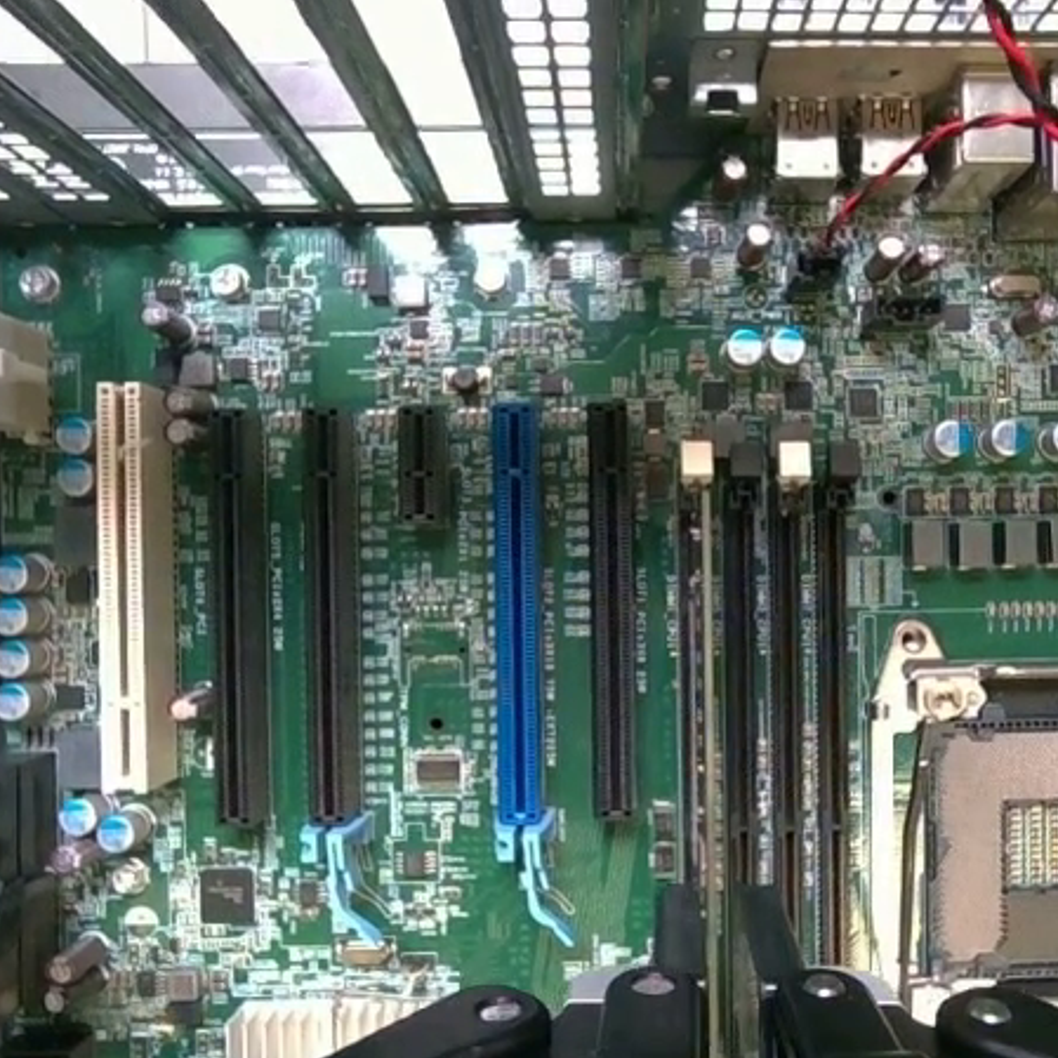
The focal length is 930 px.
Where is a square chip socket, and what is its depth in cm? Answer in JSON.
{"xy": [1042, 840], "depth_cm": 20.9}
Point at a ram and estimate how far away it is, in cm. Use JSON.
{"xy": [708, 698], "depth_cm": 19.0}
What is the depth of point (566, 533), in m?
0.208
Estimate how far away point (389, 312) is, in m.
0.207
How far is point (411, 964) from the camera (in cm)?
20.7
